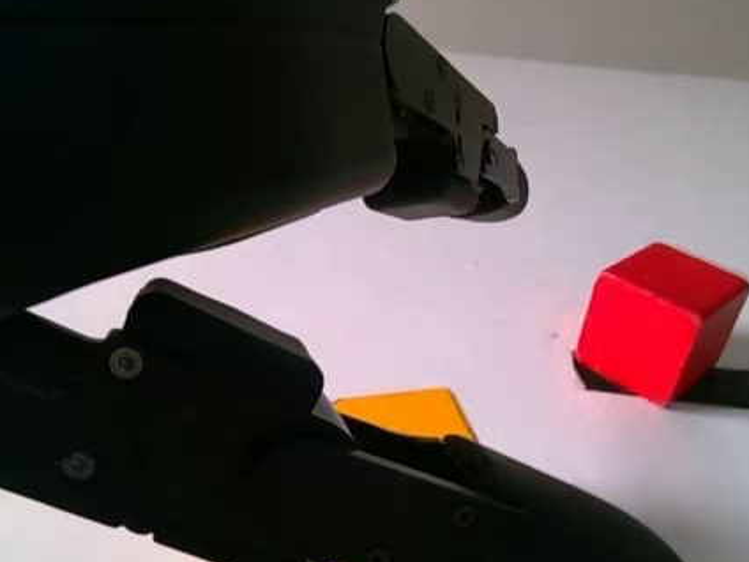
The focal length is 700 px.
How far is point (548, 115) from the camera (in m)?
0.560
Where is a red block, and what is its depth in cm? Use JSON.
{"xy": [665, 308], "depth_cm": 26.9}
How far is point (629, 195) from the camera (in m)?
0.452
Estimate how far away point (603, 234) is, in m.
0.410
